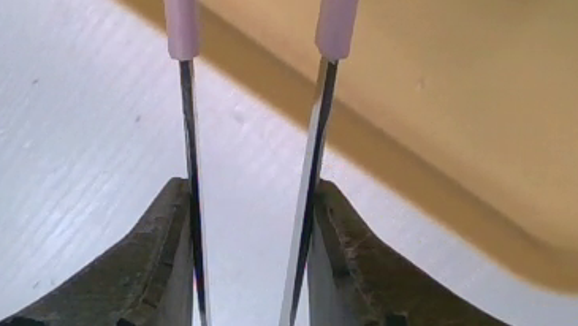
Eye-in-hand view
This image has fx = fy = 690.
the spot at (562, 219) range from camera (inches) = 8.4
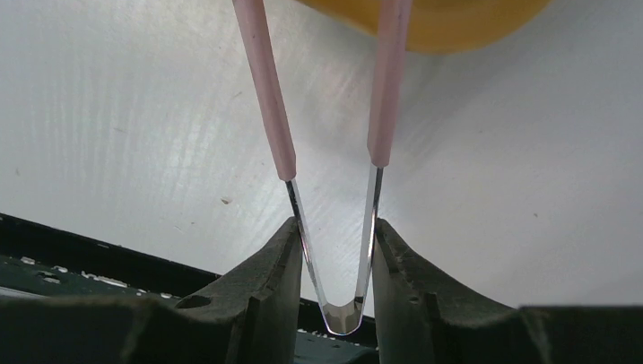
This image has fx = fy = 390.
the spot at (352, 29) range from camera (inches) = 5.0
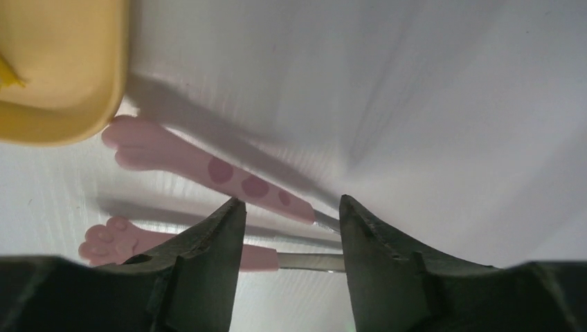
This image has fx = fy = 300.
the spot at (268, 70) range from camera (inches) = 4.7
